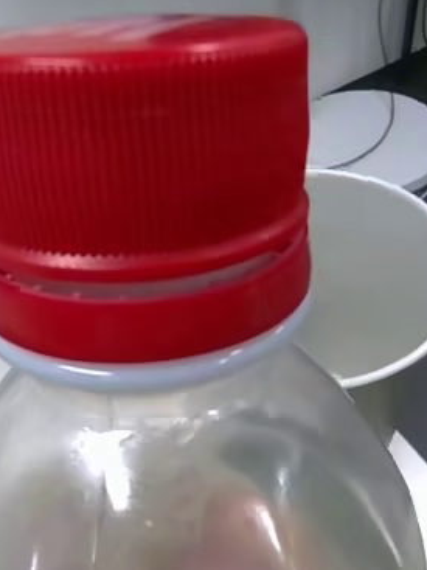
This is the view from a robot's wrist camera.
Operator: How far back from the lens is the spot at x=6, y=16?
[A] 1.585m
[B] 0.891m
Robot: A
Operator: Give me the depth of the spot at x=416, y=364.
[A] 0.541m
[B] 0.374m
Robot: B
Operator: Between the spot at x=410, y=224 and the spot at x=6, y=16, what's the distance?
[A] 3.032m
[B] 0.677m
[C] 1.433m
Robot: C
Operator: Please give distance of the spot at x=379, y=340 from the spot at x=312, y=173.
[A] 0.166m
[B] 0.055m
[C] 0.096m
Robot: A
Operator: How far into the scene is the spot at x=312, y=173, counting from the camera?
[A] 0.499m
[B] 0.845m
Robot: A
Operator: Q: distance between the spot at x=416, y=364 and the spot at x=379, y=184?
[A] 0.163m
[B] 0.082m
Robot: A
